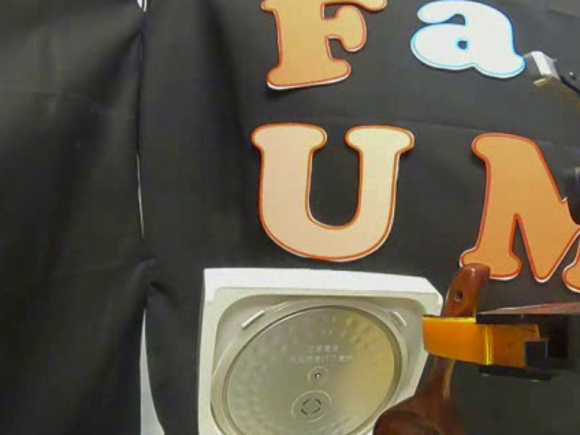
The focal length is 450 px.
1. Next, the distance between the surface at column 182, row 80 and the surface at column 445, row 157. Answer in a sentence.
The actual distance between the surface at column 182, row 80 and the surface at column 445, row 157 is close to 62.1 centimetres.
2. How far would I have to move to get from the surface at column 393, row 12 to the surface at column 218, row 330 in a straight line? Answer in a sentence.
Measured point to point, the surface at column 393, row 12 and the surface at column 218, row 330 are 87.0 centimetres apart.
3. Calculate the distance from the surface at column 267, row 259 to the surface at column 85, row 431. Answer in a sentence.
The 3D distance between the surface at column 267, row 259 and the surface at column 85, row 431 comes to 58.4 centimetres.
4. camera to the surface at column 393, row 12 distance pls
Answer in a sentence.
In camera coordinates, the surface at column 393, row 12 has a depth of 86.4 centimetres.
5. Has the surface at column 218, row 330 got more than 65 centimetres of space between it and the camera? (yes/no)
no
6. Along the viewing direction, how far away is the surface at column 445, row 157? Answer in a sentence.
The distance between the camera and the surface at column 445, row 157 comes out to 81.1 centimetres.
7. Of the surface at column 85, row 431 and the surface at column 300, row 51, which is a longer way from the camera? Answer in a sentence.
As for the surface at column 85, row 431 and the surface at column 300, row 51, the farther away is the surface at column 300, row 51.
